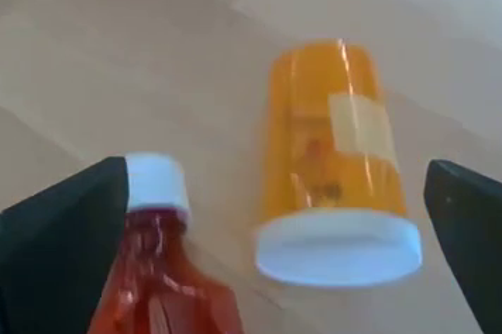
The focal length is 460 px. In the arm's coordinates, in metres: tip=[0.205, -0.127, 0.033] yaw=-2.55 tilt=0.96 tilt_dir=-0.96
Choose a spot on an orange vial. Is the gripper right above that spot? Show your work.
Orange vial: pixel (333, 175)
Where the gripper would land: (275, 213)
Error right in the image ≈ 0.015 m
Error up in the image ≈ 0.008 m
Image right, in the arm's axes = (cos(yaw), sin(yaw)) = (cos(-2.55), sin(-2.55)) = (-0.830, -0.558)
Image up, in the arm's axes = (-sin(yaw), cos(yaw)) = (0.558, -0.830)
Move = error right · image right + error up · image up = 0.015 · (-0.830, -0.558) + 0.008 · (0.558, -0.830) = (-0.008, -0.015) m
Goal = tip + move = (0.205, -0.127) + (-0.008, -0.015) = (0.197, -0.142) m
Length of the move = √((-0.008)² + (-0.015)²) = 0.017 m
Lined up (within 0.02 m)? 0.017 < 0.02, so yes
